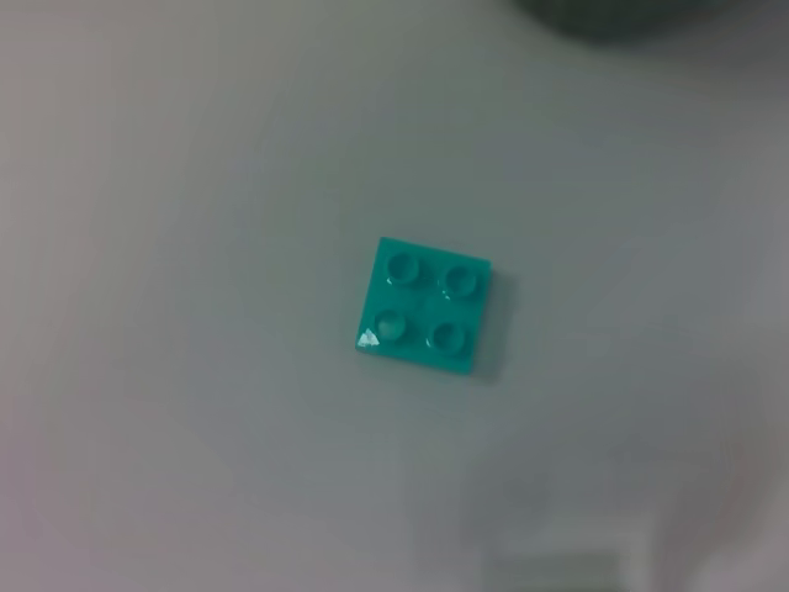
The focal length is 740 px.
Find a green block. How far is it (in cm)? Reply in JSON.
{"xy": [425, 292], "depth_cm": 20.5}
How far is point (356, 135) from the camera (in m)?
0.221
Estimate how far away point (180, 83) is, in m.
0.223
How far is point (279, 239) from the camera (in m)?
0.215
